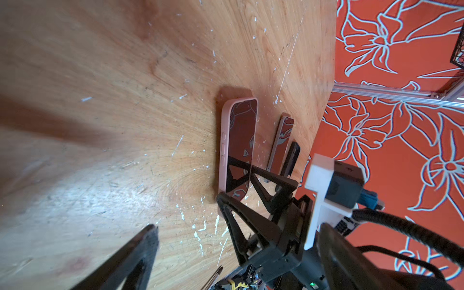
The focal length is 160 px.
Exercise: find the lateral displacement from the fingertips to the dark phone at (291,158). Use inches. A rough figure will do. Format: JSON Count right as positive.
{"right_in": 7}
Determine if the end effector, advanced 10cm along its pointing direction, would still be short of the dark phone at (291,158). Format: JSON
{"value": true}
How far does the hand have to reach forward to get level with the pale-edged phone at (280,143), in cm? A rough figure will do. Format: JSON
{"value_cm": 27}
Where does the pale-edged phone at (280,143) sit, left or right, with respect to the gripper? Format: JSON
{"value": "right"}
